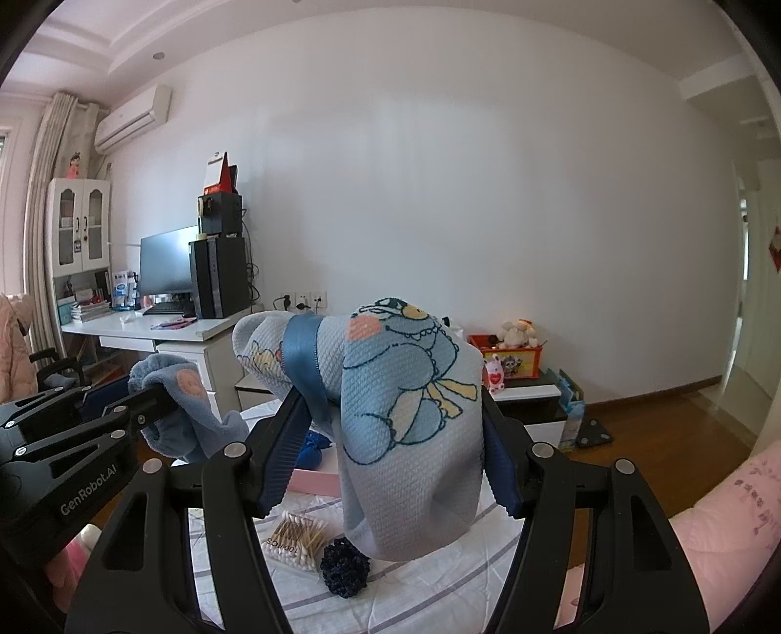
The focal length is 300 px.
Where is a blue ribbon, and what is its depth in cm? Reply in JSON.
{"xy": [303, 356], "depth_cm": 10.6}
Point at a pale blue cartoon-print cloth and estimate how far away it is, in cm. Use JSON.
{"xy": [410, 425], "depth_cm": 8.8}
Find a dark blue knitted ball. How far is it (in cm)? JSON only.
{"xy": [344, 568], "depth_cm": 22.3}
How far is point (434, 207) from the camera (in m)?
1.440
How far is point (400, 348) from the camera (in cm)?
9.9
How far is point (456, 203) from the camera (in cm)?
142.5
